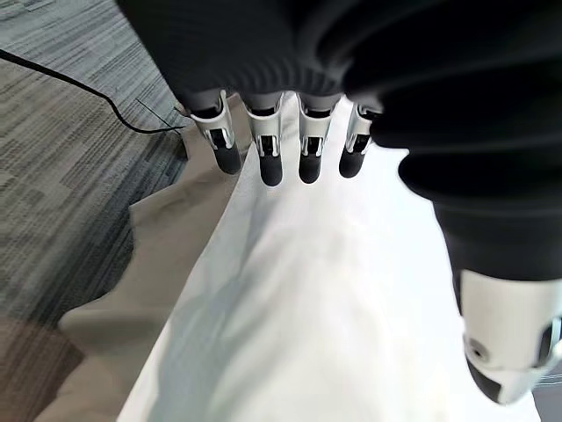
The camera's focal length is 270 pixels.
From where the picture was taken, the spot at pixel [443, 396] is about 177 mm away.
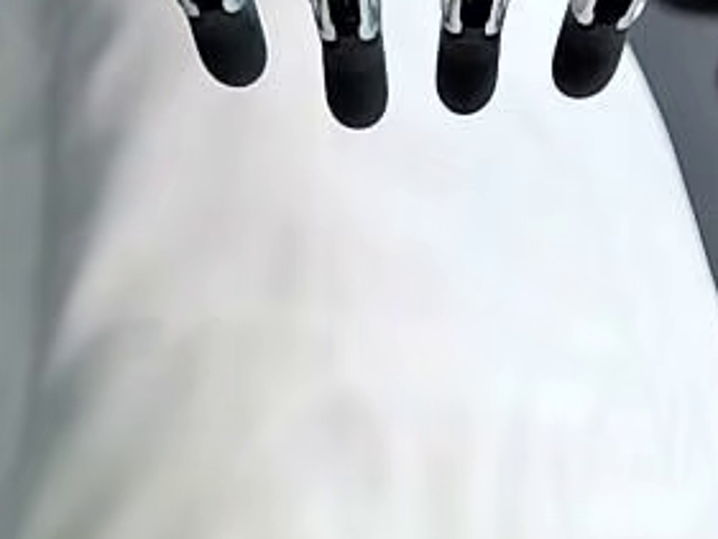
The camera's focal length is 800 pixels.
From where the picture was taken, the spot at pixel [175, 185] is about 253 mm away.
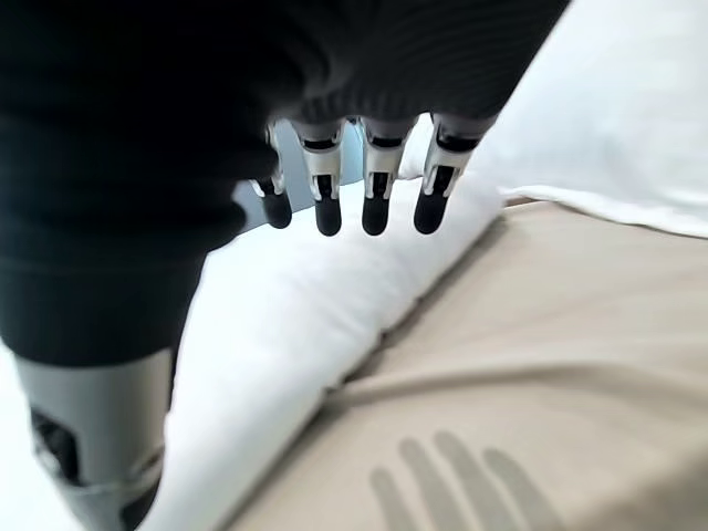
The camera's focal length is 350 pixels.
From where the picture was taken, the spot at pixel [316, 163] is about 150 mm away.
